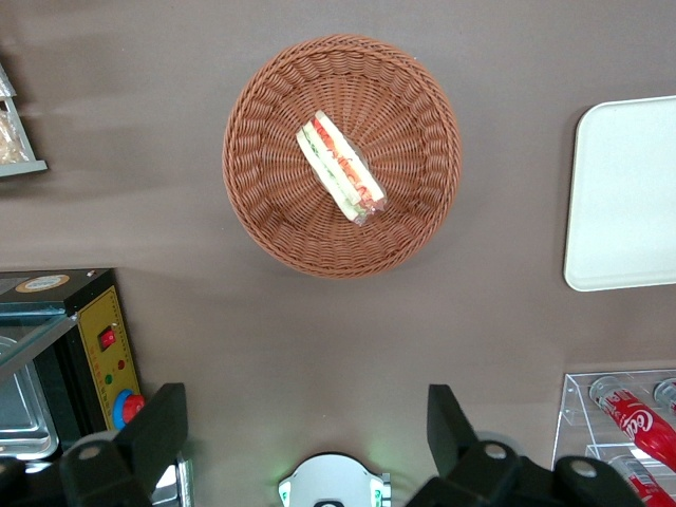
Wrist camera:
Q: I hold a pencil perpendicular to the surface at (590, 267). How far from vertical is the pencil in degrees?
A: 1
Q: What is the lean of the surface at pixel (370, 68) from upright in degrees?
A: 25
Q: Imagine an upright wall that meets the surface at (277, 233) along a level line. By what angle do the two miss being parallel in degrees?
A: 32
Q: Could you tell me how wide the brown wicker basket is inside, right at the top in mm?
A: 273
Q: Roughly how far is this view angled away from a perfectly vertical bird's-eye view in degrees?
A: 18
